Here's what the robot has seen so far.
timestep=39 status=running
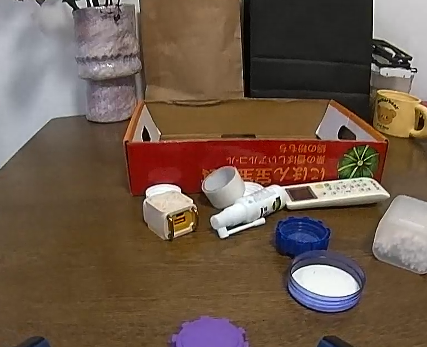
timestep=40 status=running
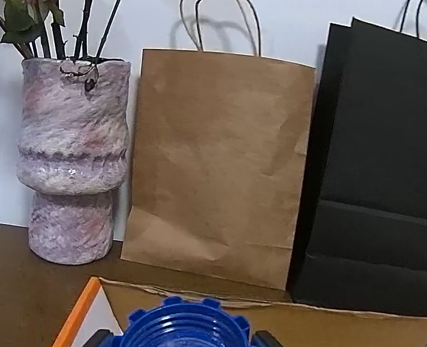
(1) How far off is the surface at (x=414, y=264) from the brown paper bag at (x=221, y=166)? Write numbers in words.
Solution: Twenty-six centimetres.
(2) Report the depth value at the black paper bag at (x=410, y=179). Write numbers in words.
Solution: Forty-two centimetres.
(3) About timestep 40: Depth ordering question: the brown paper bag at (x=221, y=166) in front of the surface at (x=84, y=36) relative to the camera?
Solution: No.
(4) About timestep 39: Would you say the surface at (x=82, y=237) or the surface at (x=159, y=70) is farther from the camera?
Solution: The surface at (x=159, y=70).
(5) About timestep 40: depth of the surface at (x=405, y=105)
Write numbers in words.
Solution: Forty-one centimetres.
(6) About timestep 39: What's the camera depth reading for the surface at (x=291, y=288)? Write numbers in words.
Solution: Thirty-three centimetres.
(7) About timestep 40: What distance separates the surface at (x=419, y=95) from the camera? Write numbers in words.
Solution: Forty-one centimetres.
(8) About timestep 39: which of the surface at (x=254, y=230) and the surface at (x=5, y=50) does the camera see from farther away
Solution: The surface at (x=5, y=50).
